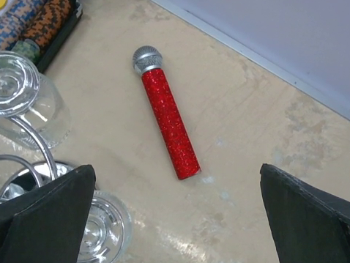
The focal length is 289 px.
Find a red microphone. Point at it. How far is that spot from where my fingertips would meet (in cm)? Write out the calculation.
Where the fingertips would meet: at (176, 171), depth ~ 14.9 cm
Red microphone: at (166, 121), depth ~ 45.9 cm
Ahead = object depth - fingertip depth = 45.9 - 14.9 = 31.0 cm
Right of the fingertips ~ -1.9 cm
Down from the fingertips ~ -4.2 cm
Total distance = sqrt(ahead**2 + right**2 + down**2) = sqrt(31.0**2 + (-1.9)**2 + (-4.2)**2) = 31.3 cm
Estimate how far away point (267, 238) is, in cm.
46.9
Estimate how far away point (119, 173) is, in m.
0.454
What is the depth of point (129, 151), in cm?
46.7
